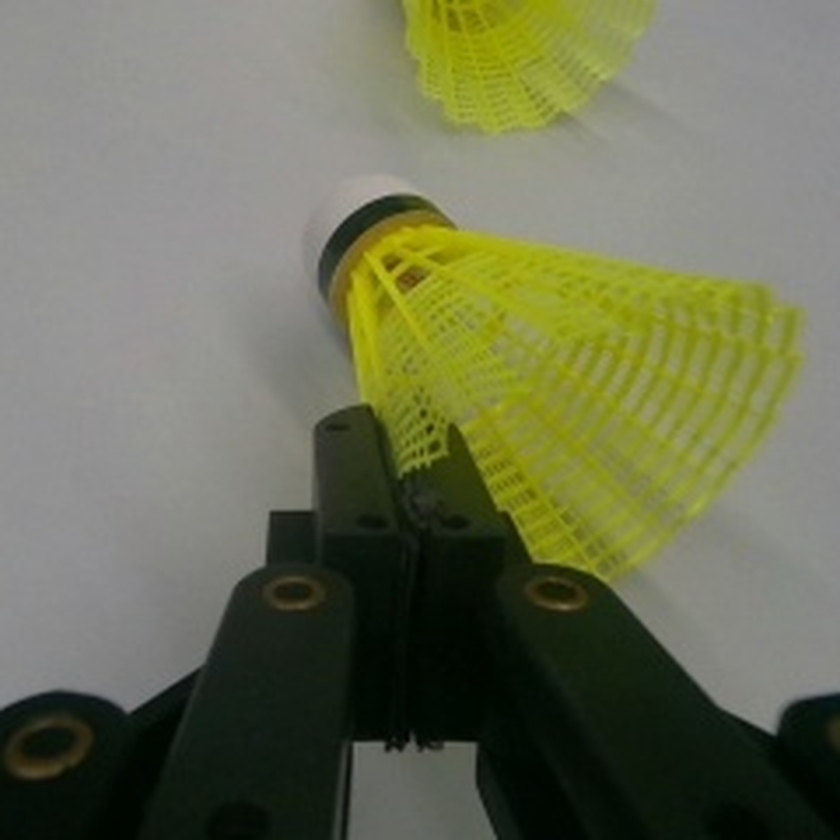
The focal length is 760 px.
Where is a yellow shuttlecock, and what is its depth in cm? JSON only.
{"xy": [516, 57], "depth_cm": 21.2}
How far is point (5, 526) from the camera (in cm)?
12.6
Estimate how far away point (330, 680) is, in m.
0.059
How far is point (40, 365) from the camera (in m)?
0.146
